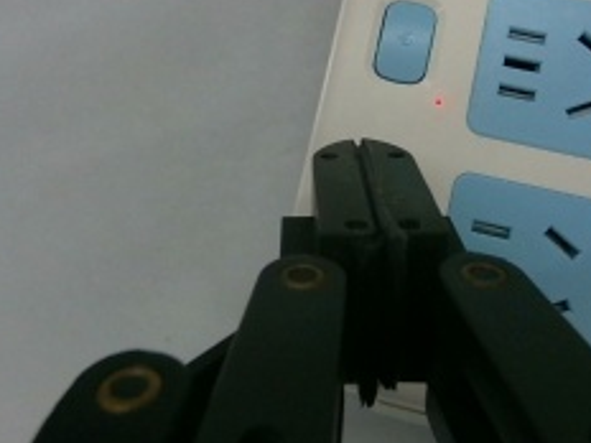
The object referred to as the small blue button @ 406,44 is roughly 1.8 cm long.
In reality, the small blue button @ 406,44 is 1.2 cm wide.
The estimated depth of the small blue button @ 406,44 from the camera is 12.1 cm.
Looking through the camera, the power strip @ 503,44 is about 11.9 cm away.
